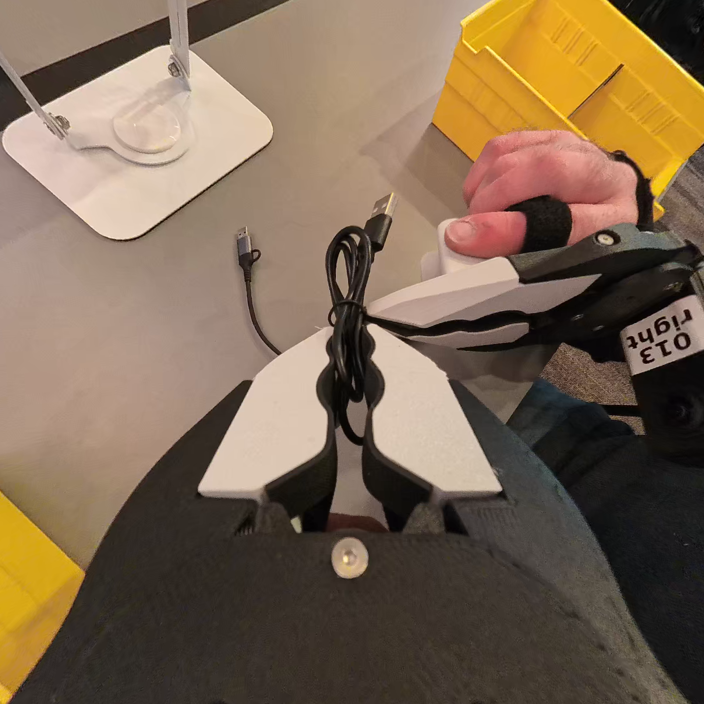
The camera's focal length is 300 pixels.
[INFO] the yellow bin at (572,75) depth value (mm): 408
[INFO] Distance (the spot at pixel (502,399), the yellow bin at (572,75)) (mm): 463
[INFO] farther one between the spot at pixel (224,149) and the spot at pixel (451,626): spot at pixel (224,149)
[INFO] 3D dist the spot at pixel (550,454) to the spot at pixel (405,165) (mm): 387
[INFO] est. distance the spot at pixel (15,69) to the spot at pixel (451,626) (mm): 562
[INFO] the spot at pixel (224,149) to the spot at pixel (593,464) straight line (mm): 506
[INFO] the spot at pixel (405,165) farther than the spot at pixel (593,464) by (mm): 86
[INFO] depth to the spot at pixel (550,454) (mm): 332
